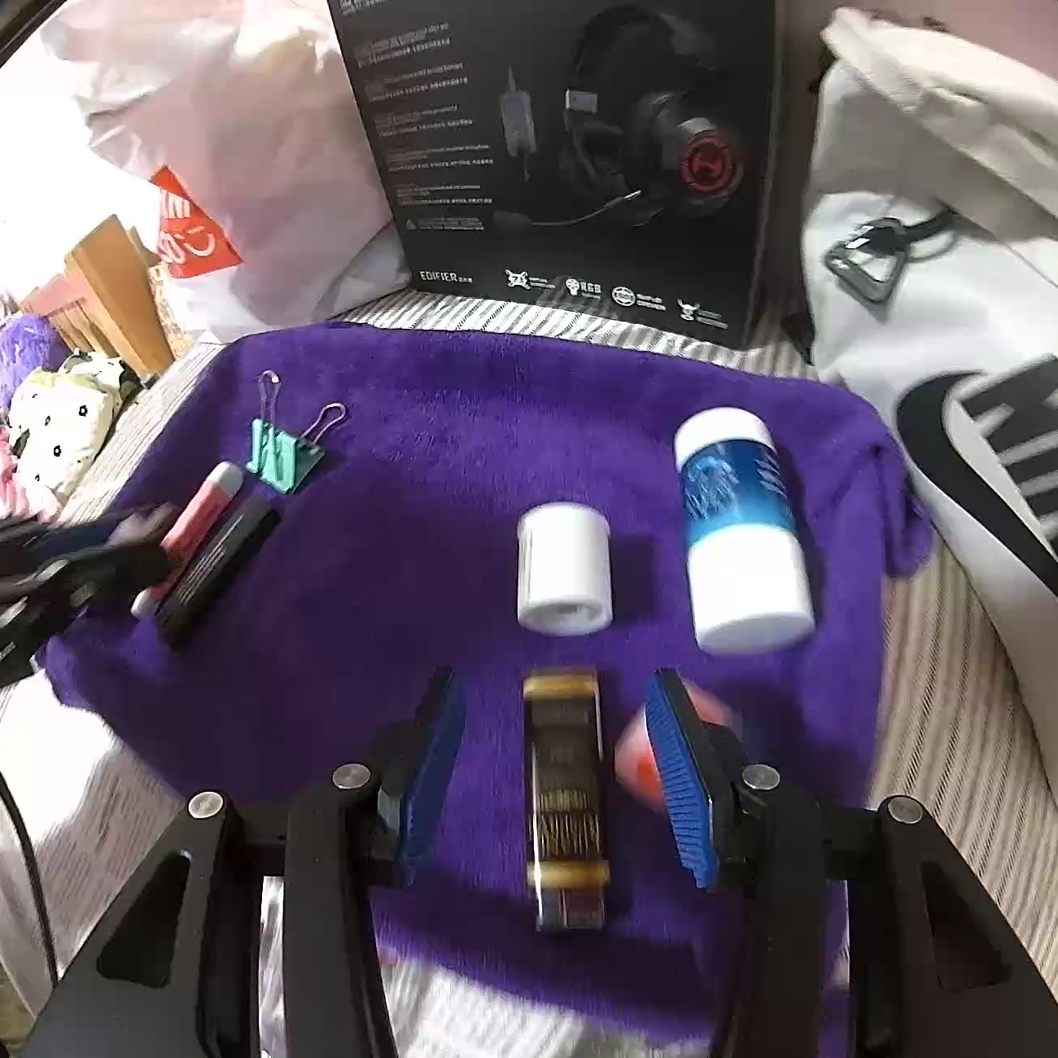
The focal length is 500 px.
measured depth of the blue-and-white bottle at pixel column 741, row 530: 13.6 cm
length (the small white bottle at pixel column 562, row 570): 4.3 cm
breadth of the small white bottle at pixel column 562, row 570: 2.8 cm
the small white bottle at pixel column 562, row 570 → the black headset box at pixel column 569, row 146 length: 18.8 cm
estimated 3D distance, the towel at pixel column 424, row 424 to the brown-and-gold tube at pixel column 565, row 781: 16.3 cm
